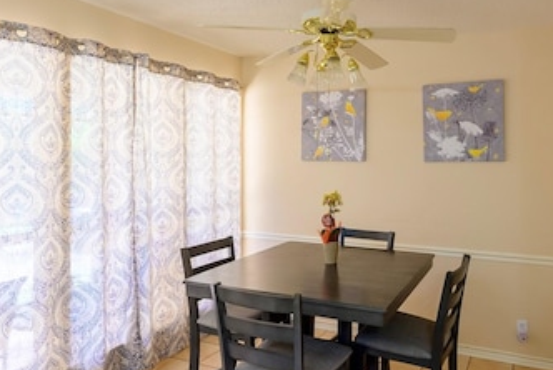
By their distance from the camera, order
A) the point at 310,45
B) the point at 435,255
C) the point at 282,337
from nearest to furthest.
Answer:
the point at 282,337 < the point at 310,45 < the point at 435,255

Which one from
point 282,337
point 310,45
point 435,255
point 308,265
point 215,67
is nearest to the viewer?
point 282,337

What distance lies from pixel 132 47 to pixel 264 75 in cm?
119

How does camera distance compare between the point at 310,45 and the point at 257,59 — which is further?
the point at 257,59

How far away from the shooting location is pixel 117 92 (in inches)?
116

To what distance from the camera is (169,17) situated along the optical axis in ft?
9.86

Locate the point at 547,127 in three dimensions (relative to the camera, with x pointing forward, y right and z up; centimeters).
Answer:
(258, 193, 41)

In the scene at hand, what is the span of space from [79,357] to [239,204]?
1.69 m

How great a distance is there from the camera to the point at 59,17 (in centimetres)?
268

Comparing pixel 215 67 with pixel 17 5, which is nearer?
pixel 17 5

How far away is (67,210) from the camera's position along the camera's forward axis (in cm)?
271

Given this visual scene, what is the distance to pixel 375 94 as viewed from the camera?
3.25 m

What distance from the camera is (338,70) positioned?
6.66ft

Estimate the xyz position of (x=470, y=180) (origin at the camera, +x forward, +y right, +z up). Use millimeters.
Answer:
(2901, 1490, 32)

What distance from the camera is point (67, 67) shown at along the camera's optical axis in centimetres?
268

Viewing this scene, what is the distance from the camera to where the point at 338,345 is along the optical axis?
2066mm

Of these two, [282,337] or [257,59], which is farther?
[257,59]

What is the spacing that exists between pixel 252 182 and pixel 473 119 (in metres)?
2.12

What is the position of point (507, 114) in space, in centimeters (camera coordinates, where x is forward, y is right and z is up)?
(272, 170, 52)

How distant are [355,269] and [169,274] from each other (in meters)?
1.59

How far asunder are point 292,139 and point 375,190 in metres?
0.92

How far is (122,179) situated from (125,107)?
481mm

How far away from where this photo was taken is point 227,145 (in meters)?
3.85
